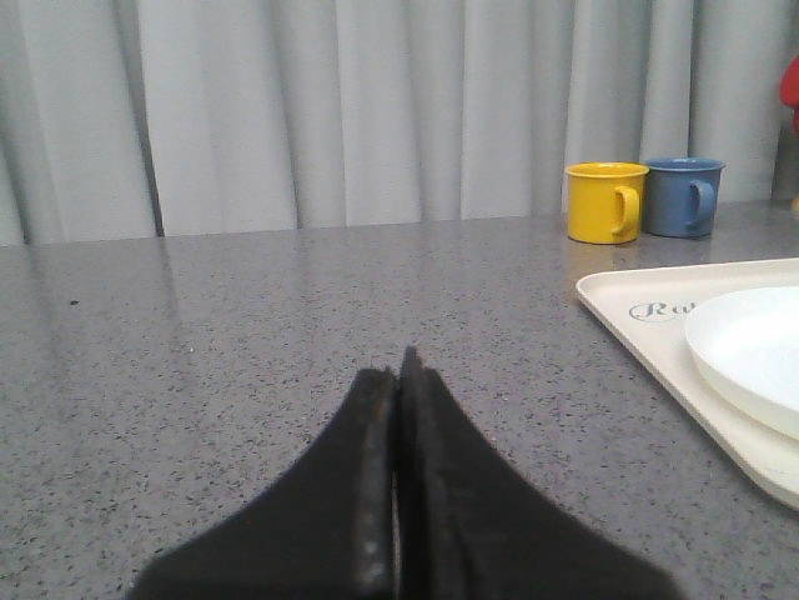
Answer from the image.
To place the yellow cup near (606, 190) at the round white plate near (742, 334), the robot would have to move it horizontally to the right in the image.
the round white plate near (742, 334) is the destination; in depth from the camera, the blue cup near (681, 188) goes closer
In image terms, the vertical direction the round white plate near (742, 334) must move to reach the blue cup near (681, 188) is up.
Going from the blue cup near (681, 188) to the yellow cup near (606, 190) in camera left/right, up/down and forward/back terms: 0.075 m to the left, 0.004 m down and 0.013 m back.
